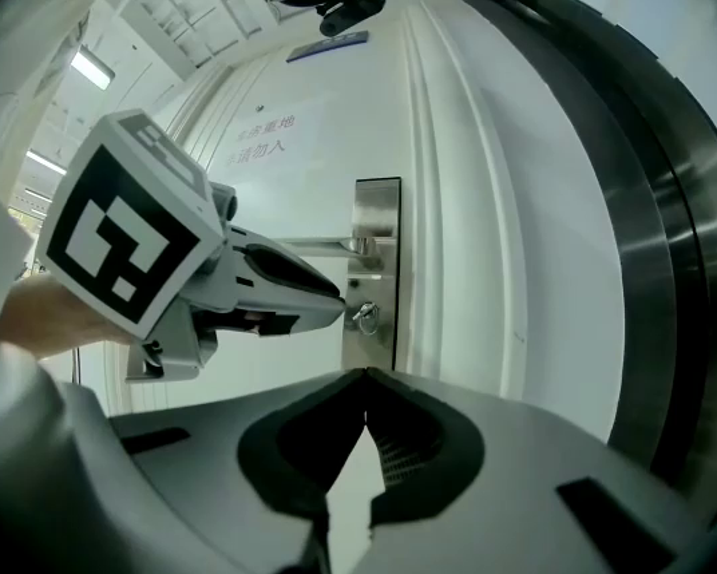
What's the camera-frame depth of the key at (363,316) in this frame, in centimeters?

24.8 centimeters.

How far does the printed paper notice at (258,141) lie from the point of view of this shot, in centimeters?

38.0 centimeters.

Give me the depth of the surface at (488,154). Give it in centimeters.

18.9 centimeters.

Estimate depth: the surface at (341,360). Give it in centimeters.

24.9 centimeters.

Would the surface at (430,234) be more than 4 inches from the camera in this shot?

Yes.

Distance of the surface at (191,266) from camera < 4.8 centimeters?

No.

